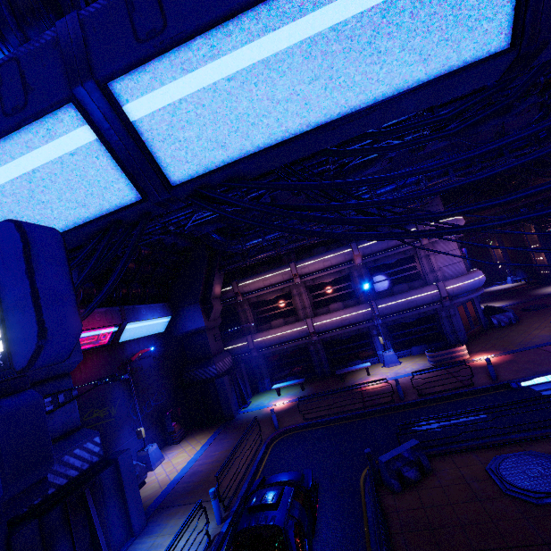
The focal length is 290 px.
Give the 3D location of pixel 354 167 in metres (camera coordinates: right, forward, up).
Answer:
(3.99, 14.31, 5.41)

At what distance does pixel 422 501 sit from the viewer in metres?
7.92

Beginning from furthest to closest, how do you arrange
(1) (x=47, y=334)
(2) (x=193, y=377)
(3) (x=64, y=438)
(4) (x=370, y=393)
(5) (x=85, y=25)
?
(2) (x=193, y=377) → (4) (x=370, y=393) → (3) (x=64, y=438) → (5) (x=85, y=25) → (1) (x=47, y=334)

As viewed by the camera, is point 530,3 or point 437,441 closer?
point 530,3

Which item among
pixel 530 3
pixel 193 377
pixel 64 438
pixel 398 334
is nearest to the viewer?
pixel 530 3

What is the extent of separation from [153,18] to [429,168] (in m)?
3.68

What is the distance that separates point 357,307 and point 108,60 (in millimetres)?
20556

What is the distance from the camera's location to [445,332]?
20.9 m

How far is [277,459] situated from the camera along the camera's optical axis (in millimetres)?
12763

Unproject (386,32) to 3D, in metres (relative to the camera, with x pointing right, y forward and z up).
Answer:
(1.24, 3.18, 2.71)

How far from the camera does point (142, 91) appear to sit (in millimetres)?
3460

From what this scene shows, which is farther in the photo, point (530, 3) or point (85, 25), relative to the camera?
point (85, 25)

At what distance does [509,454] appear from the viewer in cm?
850

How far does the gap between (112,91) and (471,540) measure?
10869mm

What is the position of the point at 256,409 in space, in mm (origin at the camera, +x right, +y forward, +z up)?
(-1268, 19523, -9166)

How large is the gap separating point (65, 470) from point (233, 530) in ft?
19.9

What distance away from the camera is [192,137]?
12.5 ft

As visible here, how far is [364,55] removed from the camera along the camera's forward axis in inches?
130

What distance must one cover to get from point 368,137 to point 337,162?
3.04 m

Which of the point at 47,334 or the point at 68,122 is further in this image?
the point at 68,122

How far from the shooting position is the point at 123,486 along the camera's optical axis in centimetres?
1012

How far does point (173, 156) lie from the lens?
396 centimetres

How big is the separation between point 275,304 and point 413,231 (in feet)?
68.1
